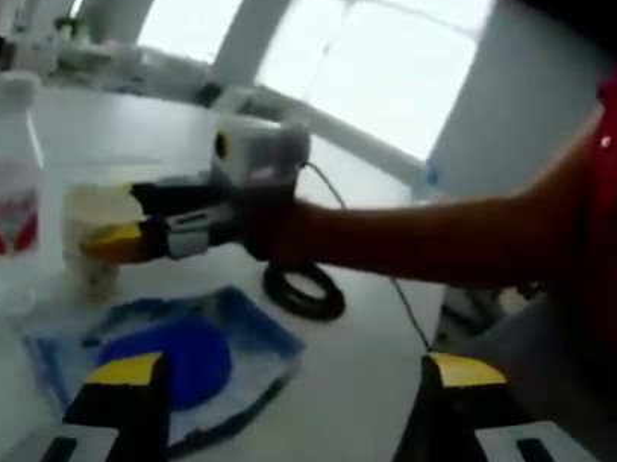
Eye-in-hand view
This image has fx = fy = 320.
Q: What is the distance between the camera and pixel x=85, y=346?
A: 0.18 m.
Q: Could you estimate how far pixel x=378, y=76 is from the camera?
A: 2.36 m.
Q: Pixel x=417, y=82 — depth?
A: 2.23 m.
Q: Depth order question: does pixel x=493, y=229 come after pixel x=360, y=152 going away from the camera?
A: No.
Q: Tell me the distance from the viewpoint to pixel x=367, y=15.
A: 2.28 m.
Q: How far away does pixel x=102, y=84 sit from the point where this was shot?
A: 2.04 m.
